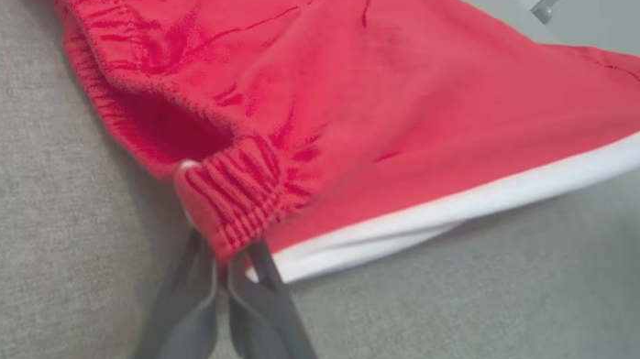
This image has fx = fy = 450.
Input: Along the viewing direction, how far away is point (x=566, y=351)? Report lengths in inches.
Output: About 9.0 in
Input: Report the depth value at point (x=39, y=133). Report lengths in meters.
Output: About 0.118 m
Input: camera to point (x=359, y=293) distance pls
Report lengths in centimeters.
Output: About 16.9 cm
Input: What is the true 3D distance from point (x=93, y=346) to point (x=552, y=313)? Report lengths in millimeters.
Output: About 219 mm
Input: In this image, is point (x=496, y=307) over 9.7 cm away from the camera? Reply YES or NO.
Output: YES
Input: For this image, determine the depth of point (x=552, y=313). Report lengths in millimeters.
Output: About 241 mm
